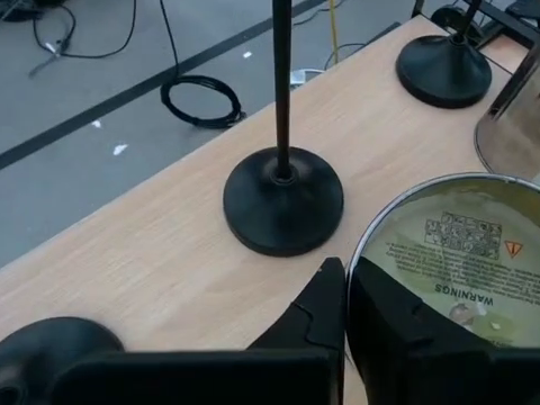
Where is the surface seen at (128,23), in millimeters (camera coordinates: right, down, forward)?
(-671, -860, 1817)

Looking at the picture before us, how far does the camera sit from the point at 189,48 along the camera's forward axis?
1.724 m

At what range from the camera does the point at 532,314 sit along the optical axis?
0.110 metres

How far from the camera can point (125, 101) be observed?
1.575 m

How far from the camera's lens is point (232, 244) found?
0.198 m

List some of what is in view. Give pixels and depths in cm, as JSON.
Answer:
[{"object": "pale green-gold tin", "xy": [496, 270], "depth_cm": 11.5}, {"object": "raised wooden shelf", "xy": [113, 259], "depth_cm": 19.6}]

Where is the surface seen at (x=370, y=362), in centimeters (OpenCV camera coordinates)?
(2.2, 3.4, 7.6)

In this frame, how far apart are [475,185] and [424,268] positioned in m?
0.033

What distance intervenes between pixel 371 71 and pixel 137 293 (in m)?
0.209

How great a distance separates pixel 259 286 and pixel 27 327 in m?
0.106

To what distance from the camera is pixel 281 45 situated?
0.398 feet

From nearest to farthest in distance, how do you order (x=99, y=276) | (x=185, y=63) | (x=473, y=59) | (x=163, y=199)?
(x=99, y=276)
(x=163, y=199)
(x=473, y=59)
(x=185, y=63)

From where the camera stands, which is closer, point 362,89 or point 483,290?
point 483,290

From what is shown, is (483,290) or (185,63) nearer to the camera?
(483,290)

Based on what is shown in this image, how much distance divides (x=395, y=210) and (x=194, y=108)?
4.873 ft

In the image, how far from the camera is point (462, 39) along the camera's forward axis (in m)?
0.240

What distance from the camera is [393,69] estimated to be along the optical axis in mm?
259

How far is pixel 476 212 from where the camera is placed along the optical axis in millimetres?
118
